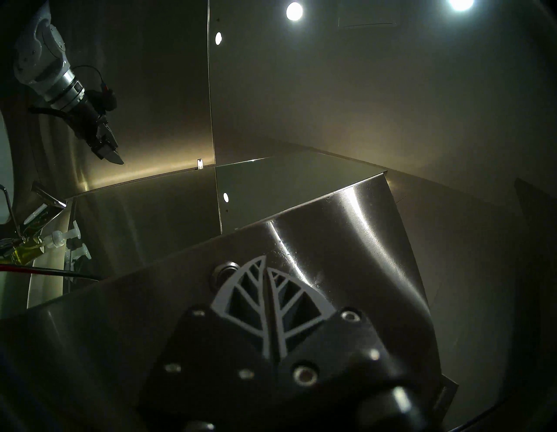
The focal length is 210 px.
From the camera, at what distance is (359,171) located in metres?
1.189

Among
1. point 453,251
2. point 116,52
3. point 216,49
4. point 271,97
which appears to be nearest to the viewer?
point 453,251

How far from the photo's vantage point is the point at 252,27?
1.730 metres

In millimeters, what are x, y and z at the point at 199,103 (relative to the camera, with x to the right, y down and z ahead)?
(-408, -603, 1095)

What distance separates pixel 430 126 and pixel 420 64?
0.348 meters

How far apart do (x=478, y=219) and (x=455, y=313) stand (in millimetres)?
661

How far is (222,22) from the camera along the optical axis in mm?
1998

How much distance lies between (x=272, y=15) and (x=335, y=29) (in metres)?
0.692

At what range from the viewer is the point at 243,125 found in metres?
2.171

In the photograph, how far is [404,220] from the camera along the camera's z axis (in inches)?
30.83

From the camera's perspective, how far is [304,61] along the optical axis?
1.465m

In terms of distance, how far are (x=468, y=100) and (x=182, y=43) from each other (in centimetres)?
147.3

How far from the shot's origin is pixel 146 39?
2.717ft

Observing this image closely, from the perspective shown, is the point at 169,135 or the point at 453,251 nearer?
the point at 453,251

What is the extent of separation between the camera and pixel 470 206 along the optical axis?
90.9 cm

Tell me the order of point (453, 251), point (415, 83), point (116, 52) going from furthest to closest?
1. point (415, 83)
2. point (116, 52)
3. point (453, 251)

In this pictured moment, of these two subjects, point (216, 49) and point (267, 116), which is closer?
point (267, 116)

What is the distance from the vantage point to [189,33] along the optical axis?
35.95 inches

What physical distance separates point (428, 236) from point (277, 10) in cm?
202.1

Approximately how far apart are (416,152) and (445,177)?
21.7 cm

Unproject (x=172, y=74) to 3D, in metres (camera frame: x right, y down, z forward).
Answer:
(-0.513, -0.706, 0.962)

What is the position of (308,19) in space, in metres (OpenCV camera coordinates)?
(0.248, -1.442, 1.341)

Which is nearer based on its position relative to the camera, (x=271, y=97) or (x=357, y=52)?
(x=357, y=52)
